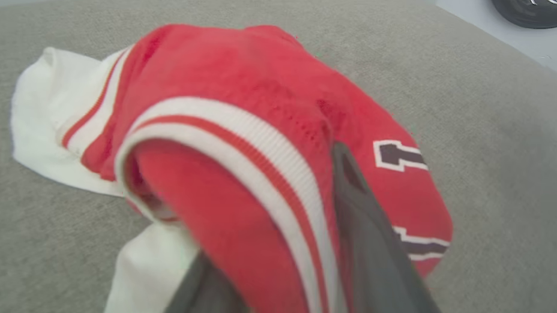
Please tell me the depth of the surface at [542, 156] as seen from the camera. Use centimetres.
22.3
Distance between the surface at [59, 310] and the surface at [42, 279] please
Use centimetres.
1.4
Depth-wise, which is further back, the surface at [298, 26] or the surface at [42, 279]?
surface at [298, 26]
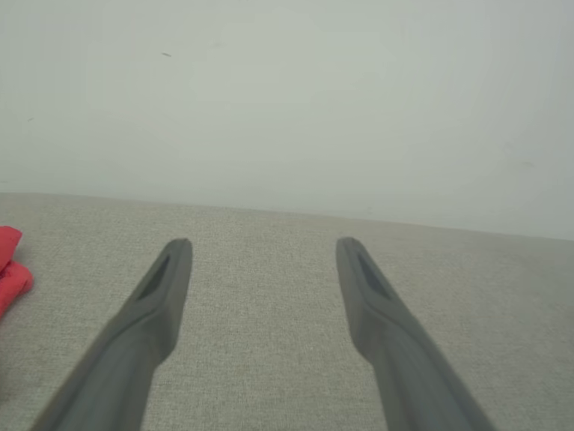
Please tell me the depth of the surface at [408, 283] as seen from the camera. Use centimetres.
36.4
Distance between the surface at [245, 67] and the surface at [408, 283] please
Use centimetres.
38.9
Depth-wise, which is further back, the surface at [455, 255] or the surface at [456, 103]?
surface at [456, 103]
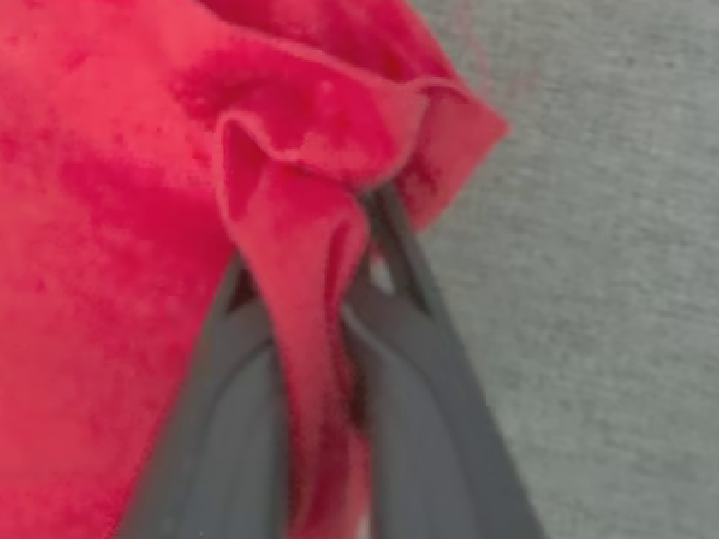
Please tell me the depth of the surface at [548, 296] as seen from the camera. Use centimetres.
16.0
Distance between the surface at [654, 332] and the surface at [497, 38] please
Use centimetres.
6.3
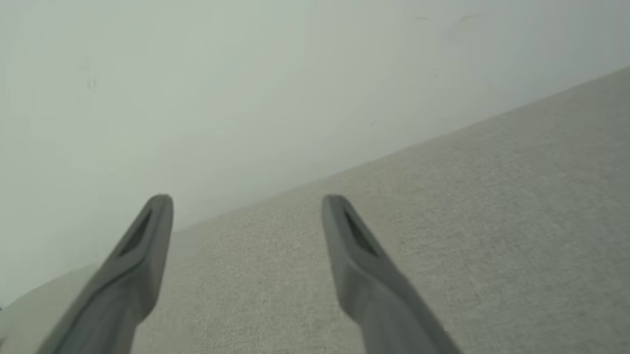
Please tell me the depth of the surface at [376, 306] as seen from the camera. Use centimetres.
7.7
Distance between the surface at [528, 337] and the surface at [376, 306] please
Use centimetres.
18.4
